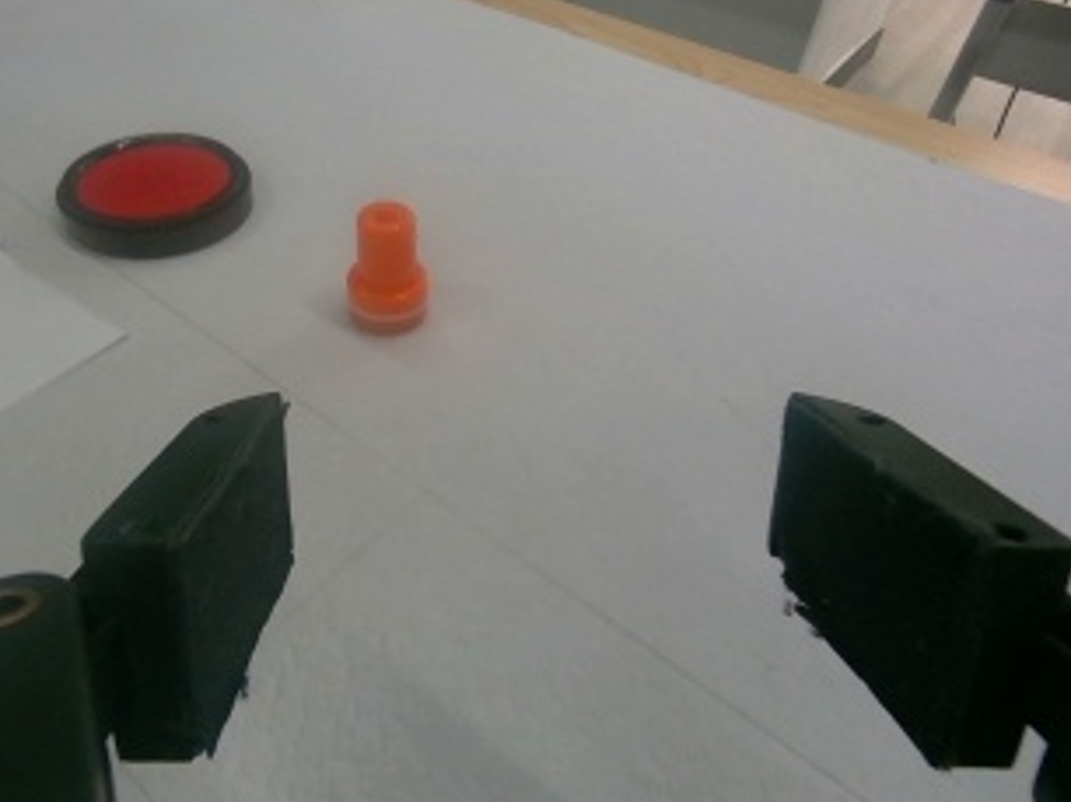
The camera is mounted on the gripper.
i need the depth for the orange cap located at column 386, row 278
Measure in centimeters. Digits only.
23.3
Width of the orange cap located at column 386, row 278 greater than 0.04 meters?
no
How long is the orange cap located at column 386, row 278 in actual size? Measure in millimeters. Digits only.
40
